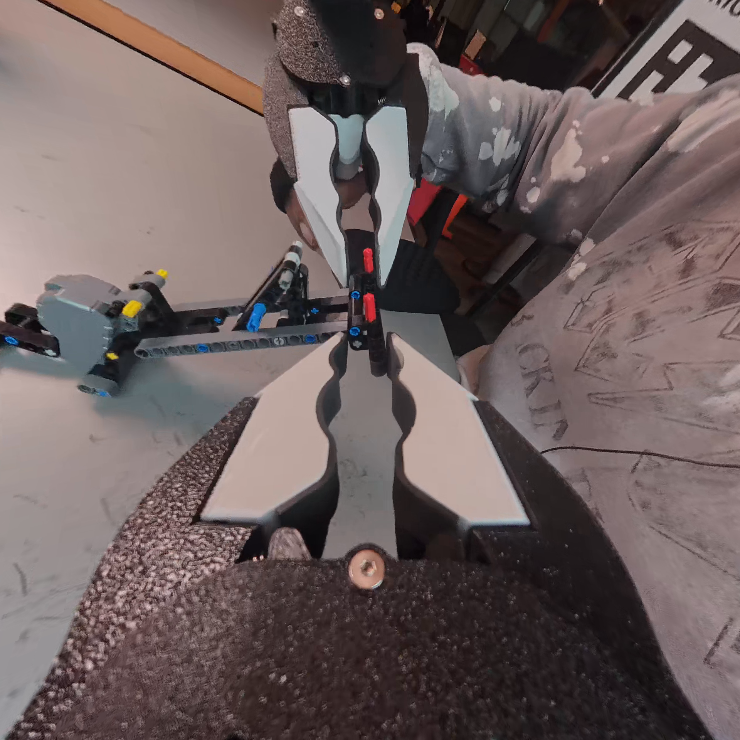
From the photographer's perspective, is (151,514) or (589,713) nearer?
(589,713)

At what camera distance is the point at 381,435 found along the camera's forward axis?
25.6 cm

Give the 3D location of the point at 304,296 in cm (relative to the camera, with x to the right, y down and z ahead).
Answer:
(-3.5, -3.9, 16.4)

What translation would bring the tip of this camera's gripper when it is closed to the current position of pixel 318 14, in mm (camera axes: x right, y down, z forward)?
(-28, -179, 16)

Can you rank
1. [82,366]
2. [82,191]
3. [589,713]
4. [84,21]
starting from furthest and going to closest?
[84,21], [82,191], [82,366], [589,713]

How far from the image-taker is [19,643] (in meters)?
0.120

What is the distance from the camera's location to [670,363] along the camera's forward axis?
7.80 inches

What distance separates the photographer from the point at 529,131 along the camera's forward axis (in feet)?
1.078

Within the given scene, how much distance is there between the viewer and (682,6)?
457 millimetres

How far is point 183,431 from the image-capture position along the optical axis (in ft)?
0.619

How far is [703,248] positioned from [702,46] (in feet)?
1.738

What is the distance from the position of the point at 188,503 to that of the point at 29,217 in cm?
28.8

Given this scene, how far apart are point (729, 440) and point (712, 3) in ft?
2.241

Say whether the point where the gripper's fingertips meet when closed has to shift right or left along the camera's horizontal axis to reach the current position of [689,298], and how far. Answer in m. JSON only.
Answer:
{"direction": "right", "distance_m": 0.209}

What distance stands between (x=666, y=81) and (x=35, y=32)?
84.3 cm

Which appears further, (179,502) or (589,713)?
(179,502)

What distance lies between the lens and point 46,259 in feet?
0.683

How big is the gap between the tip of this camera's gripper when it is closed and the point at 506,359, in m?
0.211

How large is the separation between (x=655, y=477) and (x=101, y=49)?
2.334 ft

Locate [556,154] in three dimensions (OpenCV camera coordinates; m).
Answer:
(0.193, -0.223, 0.321)

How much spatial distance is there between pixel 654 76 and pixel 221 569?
2.678 feet

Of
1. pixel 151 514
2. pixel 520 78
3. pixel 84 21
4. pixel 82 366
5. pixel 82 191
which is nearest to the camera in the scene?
pixel 151 514

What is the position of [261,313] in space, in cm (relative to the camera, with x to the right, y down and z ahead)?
(-5.2, -2.7, 14.7)

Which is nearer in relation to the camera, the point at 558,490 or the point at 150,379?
the point at 558,490

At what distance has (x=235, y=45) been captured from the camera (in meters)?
0.523

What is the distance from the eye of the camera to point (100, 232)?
239 millimetres

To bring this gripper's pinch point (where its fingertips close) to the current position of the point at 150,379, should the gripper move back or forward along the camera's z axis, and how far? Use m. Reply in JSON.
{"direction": "forward", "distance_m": 0.044}
